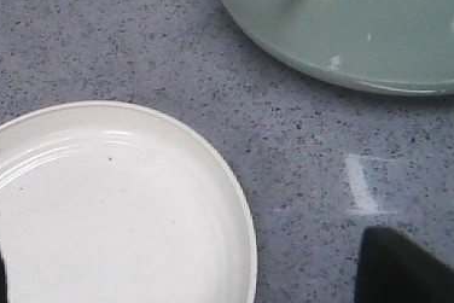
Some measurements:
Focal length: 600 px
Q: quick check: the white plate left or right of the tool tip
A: left
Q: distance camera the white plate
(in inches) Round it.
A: 13
